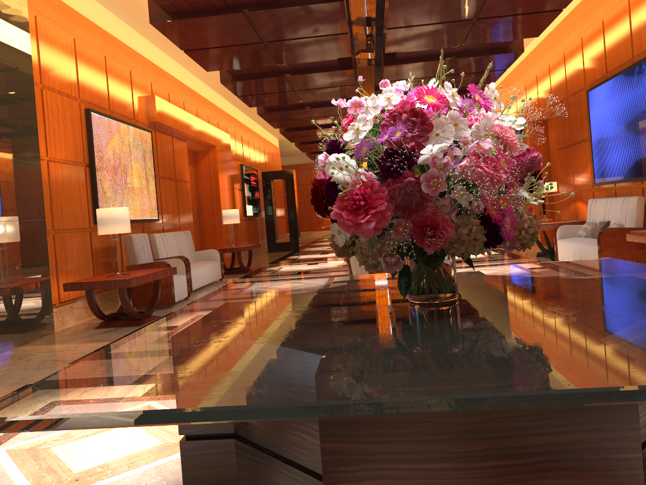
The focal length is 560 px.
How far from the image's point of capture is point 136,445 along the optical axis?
264 cm

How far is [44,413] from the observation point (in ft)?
2.78

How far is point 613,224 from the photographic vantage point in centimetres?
713

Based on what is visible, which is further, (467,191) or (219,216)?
(219,216)

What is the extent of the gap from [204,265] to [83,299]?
2.43 metres

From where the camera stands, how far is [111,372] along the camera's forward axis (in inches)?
41.6

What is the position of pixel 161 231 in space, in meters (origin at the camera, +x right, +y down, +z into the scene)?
(-2.66, 0.19, 9.22)

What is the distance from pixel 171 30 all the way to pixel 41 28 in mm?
1389

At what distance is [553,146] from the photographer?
1149cm

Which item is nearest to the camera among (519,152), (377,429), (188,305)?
(377,429)

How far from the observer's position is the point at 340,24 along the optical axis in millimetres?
6740

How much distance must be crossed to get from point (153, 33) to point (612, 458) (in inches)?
371

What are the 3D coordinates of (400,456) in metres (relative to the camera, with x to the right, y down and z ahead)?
(0.13, 0.39, 0.93)

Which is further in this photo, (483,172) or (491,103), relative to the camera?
(491,103)

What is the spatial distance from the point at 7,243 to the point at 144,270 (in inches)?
62.8

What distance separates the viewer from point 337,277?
2.35 m

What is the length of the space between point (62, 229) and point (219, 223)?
611 centimetres

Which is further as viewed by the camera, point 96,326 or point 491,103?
point 96,326

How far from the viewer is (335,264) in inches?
442

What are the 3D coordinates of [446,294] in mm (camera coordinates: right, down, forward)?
(339, 203, 1527)

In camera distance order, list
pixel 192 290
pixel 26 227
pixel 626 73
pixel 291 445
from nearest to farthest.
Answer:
1. pixel 291 445
2. pixel 26 227
3. pixel 626 73
4. pixel 192 290

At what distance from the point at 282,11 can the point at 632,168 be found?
15.9ft

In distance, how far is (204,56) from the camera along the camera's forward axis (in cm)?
757
